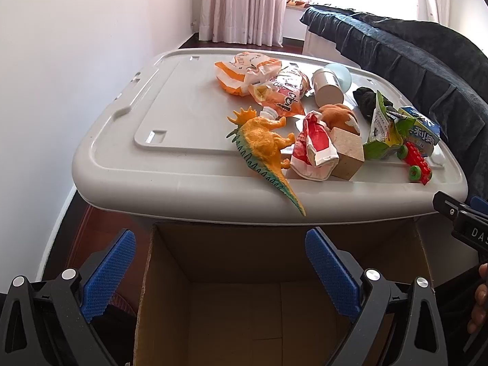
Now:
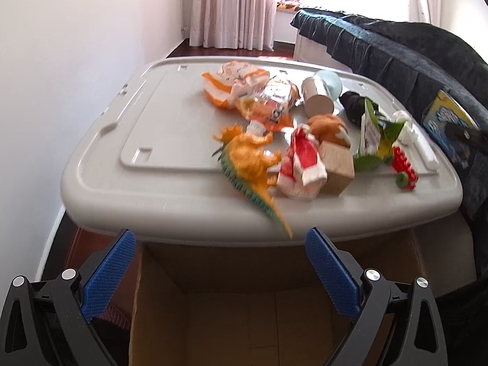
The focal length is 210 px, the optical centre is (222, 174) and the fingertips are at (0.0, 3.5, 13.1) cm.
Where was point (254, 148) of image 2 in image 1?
[268, 130]
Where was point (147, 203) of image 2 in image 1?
[161, 181]
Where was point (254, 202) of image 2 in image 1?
[268, 180]
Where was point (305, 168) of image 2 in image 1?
[317, 150]
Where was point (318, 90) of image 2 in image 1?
[328, 81]
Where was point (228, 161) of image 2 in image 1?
[243, 141]
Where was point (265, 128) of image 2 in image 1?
[277, 114]
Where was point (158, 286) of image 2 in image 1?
[166, 271]
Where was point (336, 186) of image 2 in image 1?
[346, 171]
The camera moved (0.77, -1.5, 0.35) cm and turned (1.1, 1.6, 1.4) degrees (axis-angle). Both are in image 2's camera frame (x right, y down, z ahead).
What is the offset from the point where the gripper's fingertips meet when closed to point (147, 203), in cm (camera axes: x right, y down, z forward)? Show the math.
Same point in image 1: (161, 181)
Lens distortion: too large to triangulate
Depth by eye ~ 17.8 cm
Right of the camera ~ -6.7 cm
Down from the camera ~ 2.7 cm
From the fingertips = (right, down, depth) - fingertips = (-6.7, 2.7, 17.8) - (0.0, 3.5, 13.1) = (-6.7, -0.8, 4.7) cm
Between the fingers? no
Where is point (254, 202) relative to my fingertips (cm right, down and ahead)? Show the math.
Same point in image 1: (268, 180)
Lens distortion: small
Without the rotation = (268, 180) rotated by (-1.1, -1.6, -1.4) degrees = (262, 183)
Parallax in y = 183 - 202 = -19 px
Pixels from centre = 183 - 174 = 9 px
Depth = (focal length * move down - pixels from centre * move ahead) / parallax = (210 * (-1.5) - 9 * 0.35) / (-19) = (-315 - 3.15) / (-19) = -318.15 / (-19) = 16.7 cm
Right of the camera = (x - centre x) * depth / focal length = (254 - 222) * 16.7 / 210 = 2.5 cm
Down from the camera = (y - centre y) * depth / focal length = (202 - 174) * 16.7 / 210 = 2.2 cm
From the fingertips = (right, down, depth) - fingertips = (2.5, 2.2, 16.7) - (0.0, 3.5, 13.1) = (2.5, -1.3, 3.6) cm
Between the fingers? no
